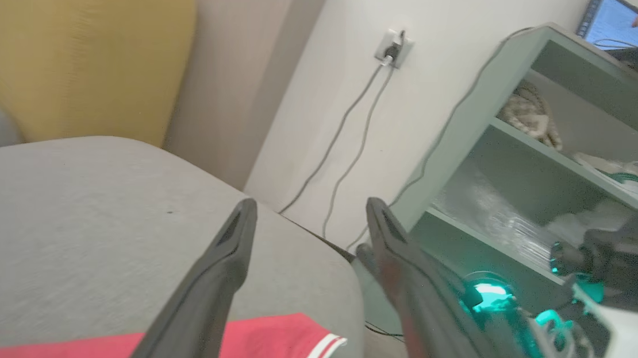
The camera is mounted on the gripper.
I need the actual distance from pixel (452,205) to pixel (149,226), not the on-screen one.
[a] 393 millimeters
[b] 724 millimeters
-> b
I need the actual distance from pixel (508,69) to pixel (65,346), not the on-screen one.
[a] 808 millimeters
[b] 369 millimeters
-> a
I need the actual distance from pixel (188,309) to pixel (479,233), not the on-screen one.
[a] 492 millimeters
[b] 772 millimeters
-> b
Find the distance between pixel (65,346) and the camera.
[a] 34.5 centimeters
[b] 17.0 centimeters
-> b
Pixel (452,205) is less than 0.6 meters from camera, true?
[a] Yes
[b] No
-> b
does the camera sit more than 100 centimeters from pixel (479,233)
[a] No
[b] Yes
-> a
